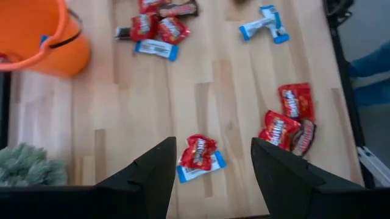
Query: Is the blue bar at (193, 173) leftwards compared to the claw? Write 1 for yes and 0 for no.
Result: 1
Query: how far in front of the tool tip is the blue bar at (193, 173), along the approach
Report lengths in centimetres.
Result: 22.5
